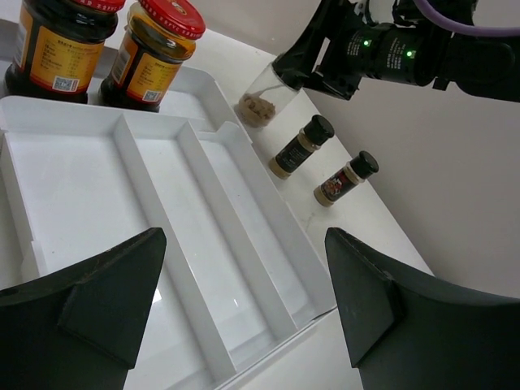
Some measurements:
As for the red-capped amber jar at x=165, y=28 and the black-capped labelled jar at x=363, y=166, the farther away is the black-capped labelled jar.
The black-capped labelled jar at x=363, y=166 has a width of 36 mm.
The estimated length of the black-capped labelled jar at x=363, y=166 is 109 mm.
